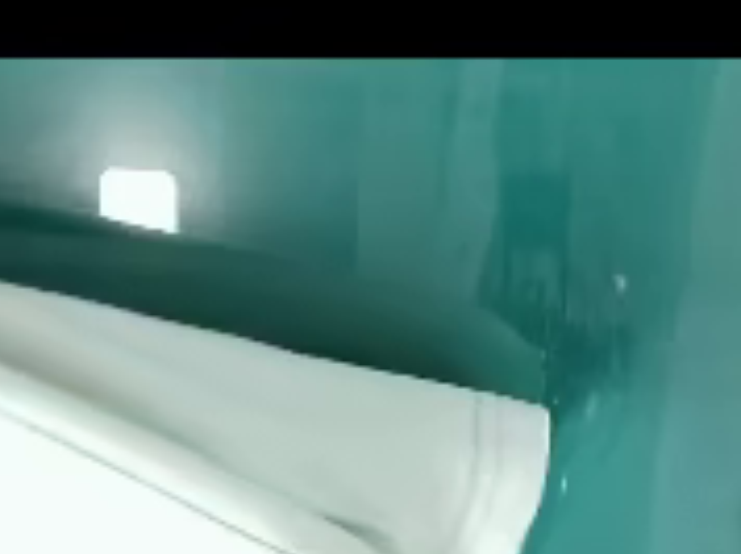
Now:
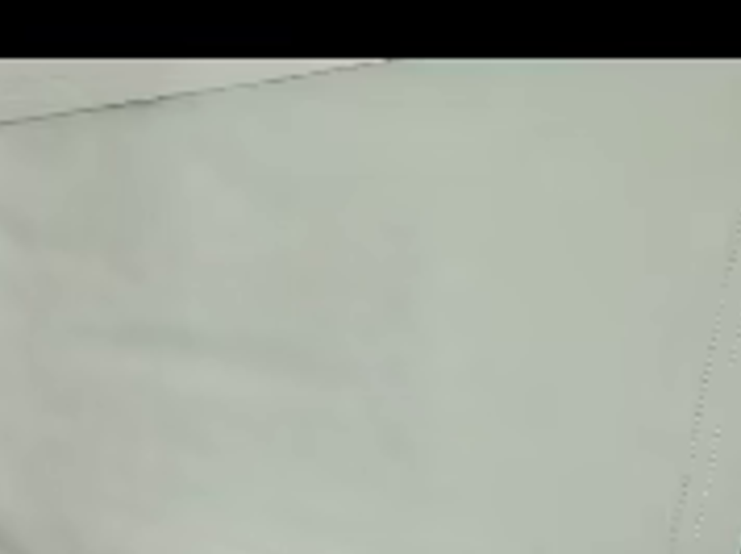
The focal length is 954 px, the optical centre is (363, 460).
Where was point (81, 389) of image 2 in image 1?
out of view
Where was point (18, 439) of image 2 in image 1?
out of view
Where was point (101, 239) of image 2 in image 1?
out of view
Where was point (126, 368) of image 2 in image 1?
out of view
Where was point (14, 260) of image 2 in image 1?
out of view
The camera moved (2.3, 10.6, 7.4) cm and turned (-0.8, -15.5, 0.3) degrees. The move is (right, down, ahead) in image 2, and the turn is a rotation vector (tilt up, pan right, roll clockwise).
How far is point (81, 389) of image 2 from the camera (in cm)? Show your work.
In image 1: out of view, so can't triangulate
Depth by eye ≈ 36.9 cm
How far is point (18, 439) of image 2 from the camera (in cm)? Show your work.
In image 1: out of view, so can't triangulate
Depth by eye ≈ 38.6 cm
